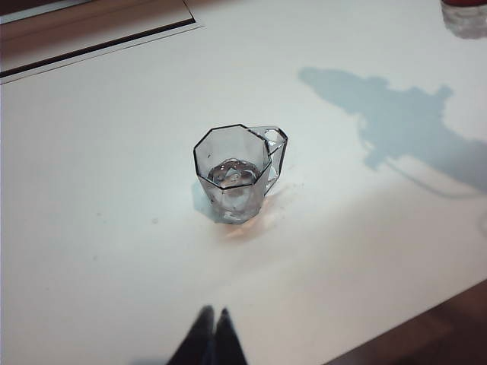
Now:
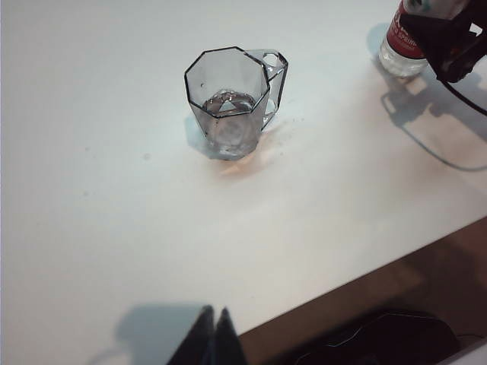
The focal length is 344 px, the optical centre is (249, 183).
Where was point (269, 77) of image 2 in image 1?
[270, 151]
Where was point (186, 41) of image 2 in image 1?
[194, 113]
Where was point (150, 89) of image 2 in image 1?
[160, 157]
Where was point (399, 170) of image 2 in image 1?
[396, 234]
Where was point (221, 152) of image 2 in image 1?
[225, 217]
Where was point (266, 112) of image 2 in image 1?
[269, 178]
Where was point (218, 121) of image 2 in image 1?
[223, 191]
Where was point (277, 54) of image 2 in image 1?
[277, 129]
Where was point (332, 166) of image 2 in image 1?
[332, 229]
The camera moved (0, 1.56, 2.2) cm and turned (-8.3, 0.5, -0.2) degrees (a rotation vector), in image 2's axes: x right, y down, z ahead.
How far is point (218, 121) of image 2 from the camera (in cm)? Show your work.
Same point in image 1: (223, 191)
Lens distortion: small
Corrected for the turn = (223, 191) rotated by (8.3, -0.5, 0.2) degrees = (220, 141)
Disparity in y = 141 - 121 = 20 px
Pixels from centre = 141 - 183 = -42 px
Depth = (focal length × move down - pixels from centre × move ahead) / disparity = (344 × 1.56 - (-42) × 2.2) / 20 = (536.64 - (-92.4)) / 20 = 629.04 / 20 = 31.5 cm
